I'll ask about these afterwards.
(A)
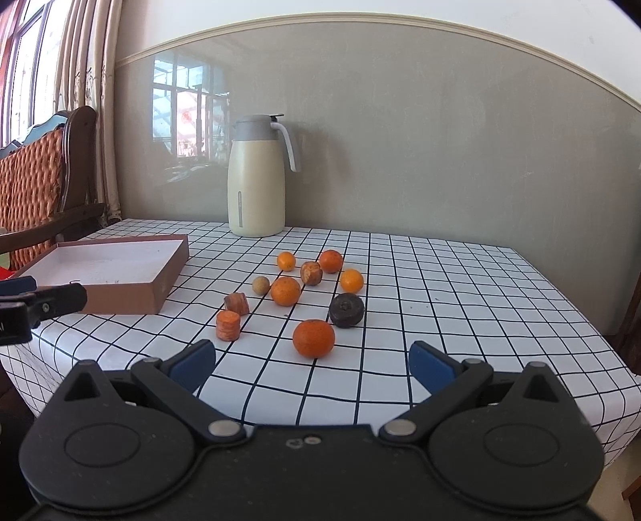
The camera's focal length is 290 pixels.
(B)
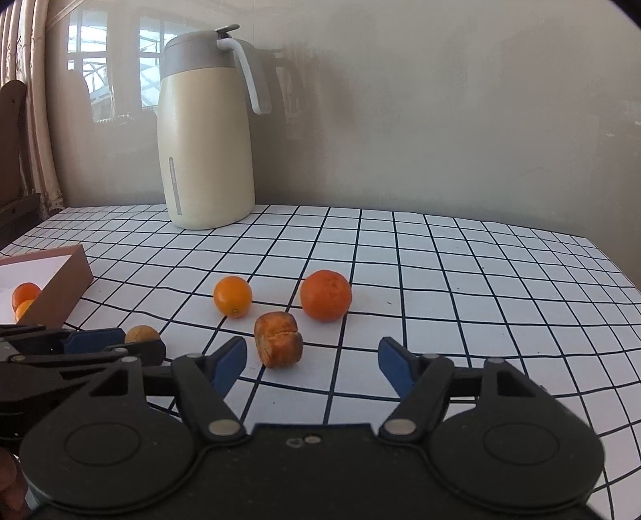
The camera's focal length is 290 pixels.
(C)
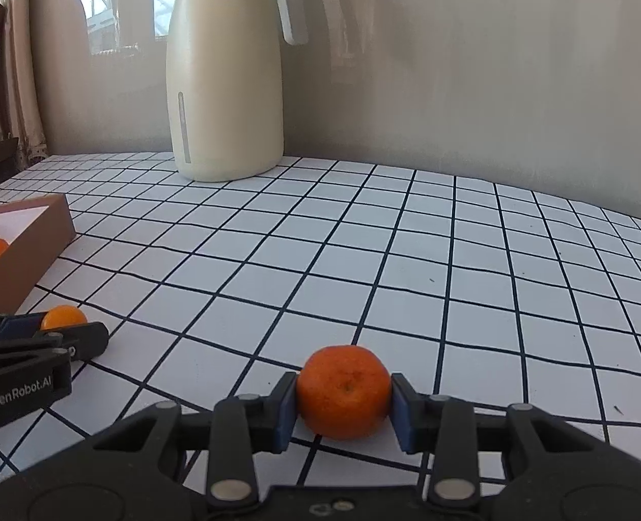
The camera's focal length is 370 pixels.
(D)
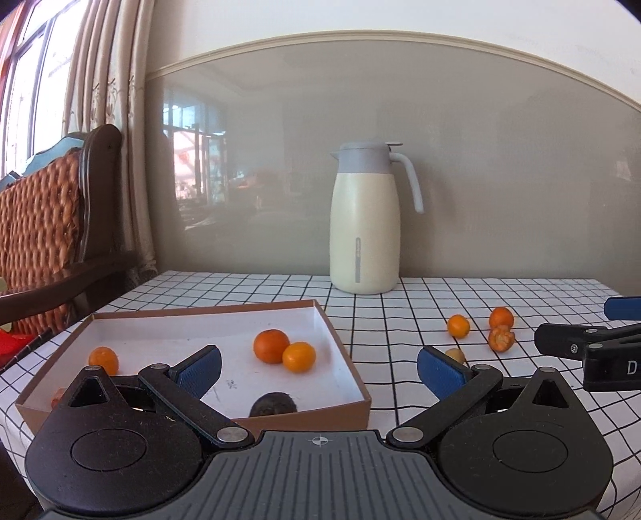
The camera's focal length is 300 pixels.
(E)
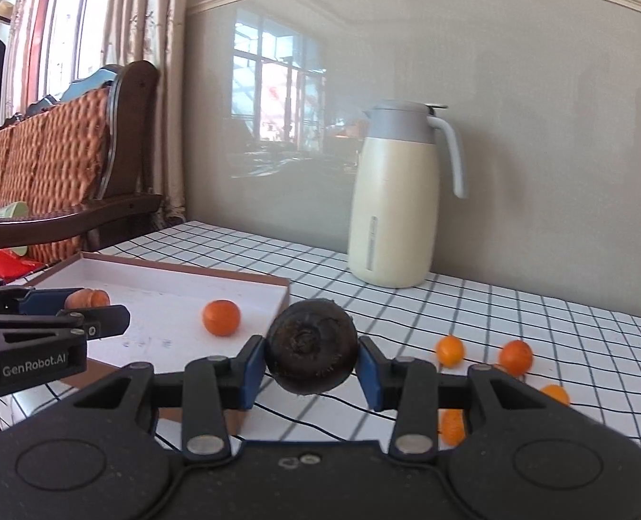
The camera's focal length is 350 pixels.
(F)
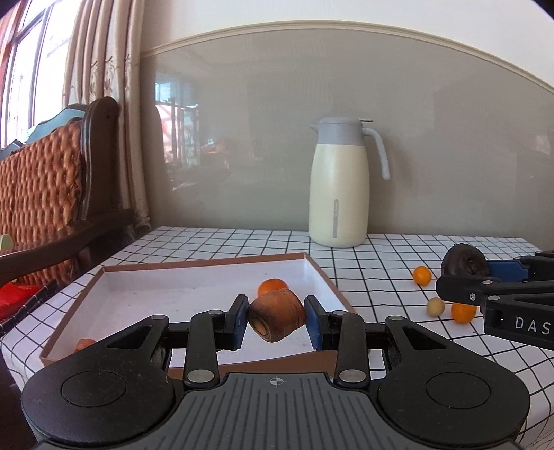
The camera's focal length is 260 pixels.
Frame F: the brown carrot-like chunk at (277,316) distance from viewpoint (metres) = 0.129
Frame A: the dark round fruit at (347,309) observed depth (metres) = 0.352
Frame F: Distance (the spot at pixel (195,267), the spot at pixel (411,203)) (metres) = 0.557
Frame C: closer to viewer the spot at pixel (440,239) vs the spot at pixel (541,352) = spot at pixel (541,352)
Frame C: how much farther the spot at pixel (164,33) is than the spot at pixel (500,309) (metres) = 0.253
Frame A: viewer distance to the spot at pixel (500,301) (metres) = 0.410
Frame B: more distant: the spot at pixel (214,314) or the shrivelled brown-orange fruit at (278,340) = spot at pixel (214,314)
